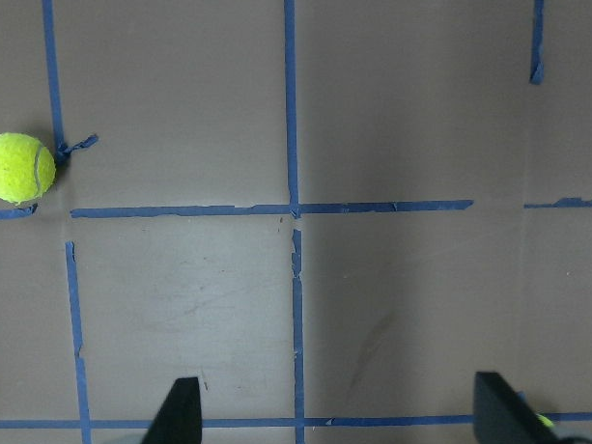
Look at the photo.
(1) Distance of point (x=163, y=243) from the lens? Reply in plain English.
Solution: Point (x=163, y=243) lies at roughly 475 mm from the camera.
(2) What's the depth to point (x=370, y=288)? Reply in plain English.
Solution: Looking through the camera, point (x=370, y=288) is about 477 mm away.
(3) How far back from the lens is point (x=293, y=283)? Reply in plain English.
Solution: The picture puts point (x=293, y=283) at a depth of 478 mm.
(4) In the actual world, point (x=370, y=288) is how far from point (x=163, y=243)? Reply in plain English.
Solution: The vector from point (x=370, y=288) to point (x=163, y=243) has a length of 225 mm.
